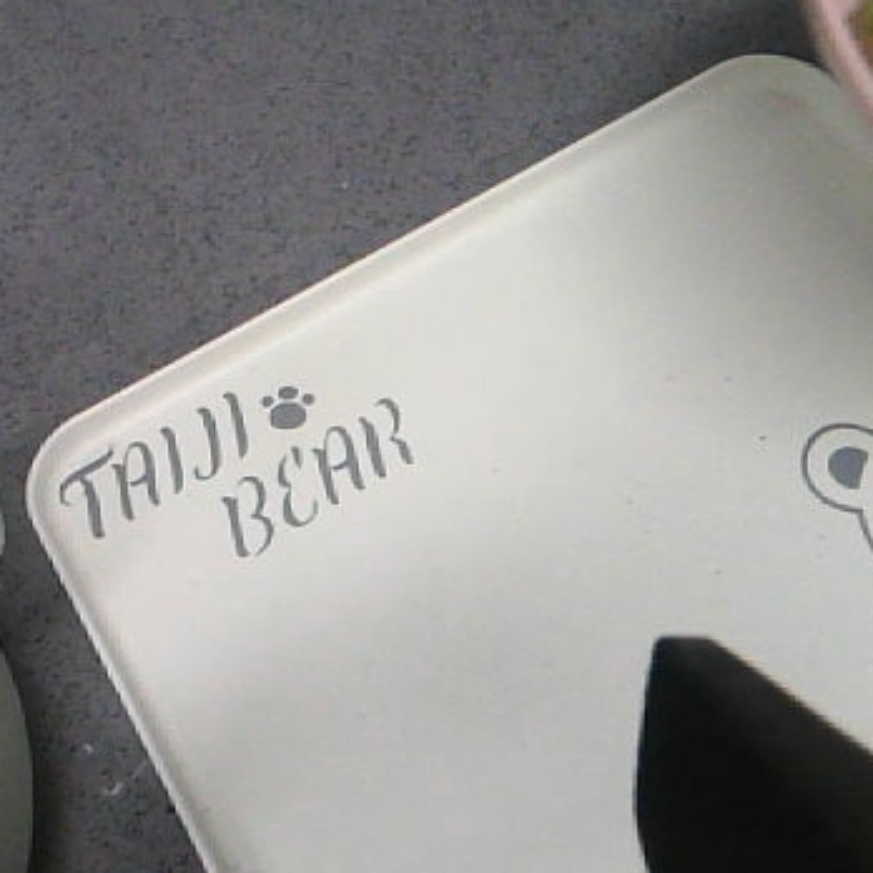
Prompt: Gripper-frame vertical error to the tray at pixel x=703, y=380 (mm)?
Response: 91 mm down

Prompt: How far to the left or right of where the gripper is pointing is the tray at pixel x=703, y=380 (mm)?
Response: 163 mm to the right

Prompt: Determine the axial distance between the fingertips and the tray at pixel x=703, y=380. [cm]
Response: about 34.9 cm

